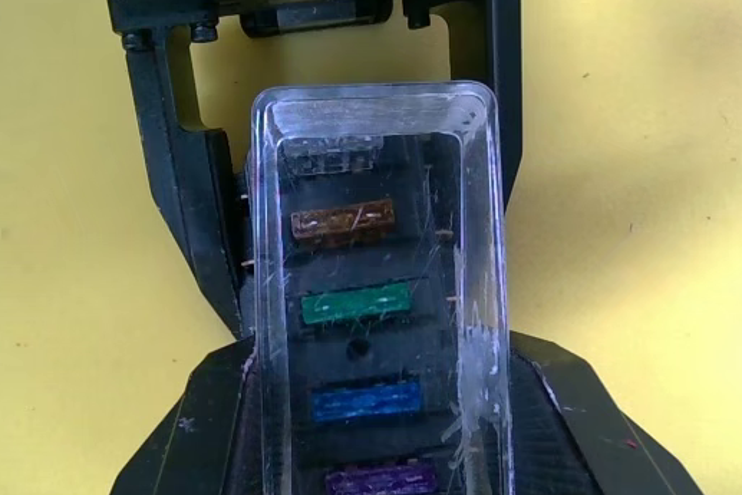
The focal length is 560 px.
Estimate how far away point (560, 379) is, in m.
0.075
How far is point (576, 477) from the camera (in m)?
0.063
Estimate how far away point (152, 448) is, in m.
0.067
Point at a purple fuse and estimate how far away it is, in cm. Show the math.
Position in the image: (369, 484)
Opposite edges: (326, 488), (436, 475)
Apparent size = sqrt((436 - 326)^2 + (488 - 475)^2) = 111 px
True size ≈ 1.8 cm
Distance from the camera = focal length * true size / apparent size = 560 * 1.8 / 111 = 9.1 cm
